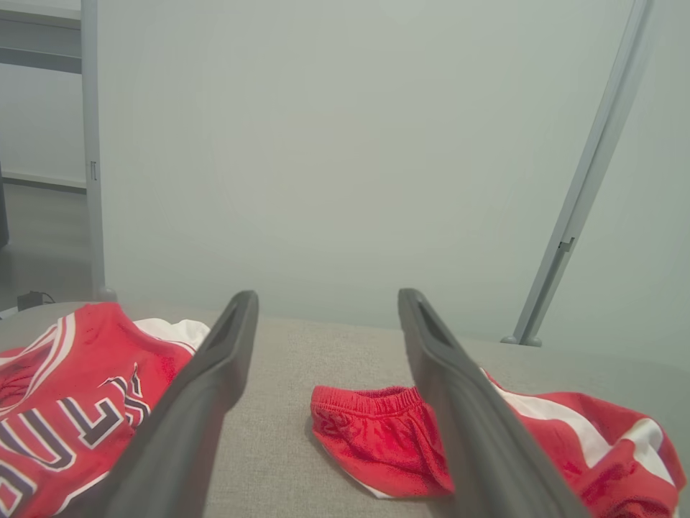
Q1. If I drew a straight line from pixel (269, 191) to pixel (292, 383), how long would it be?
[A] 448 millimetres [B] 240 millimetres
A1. [A]

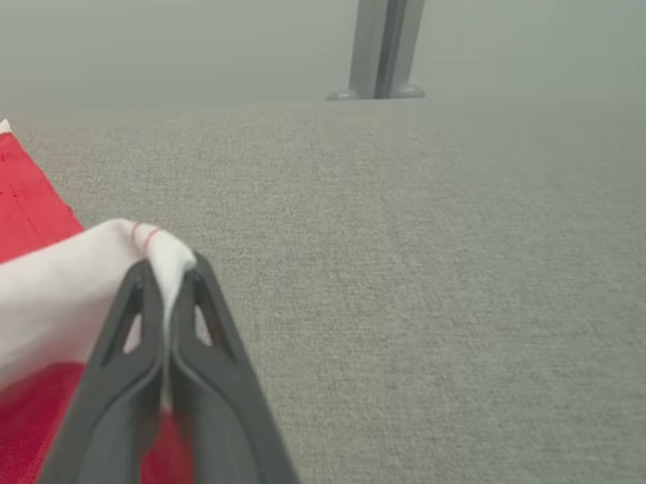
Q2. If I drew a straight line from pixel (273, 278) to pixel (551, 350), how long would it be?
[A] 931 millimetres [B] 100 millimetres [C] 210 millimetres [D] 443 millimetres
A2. [B]

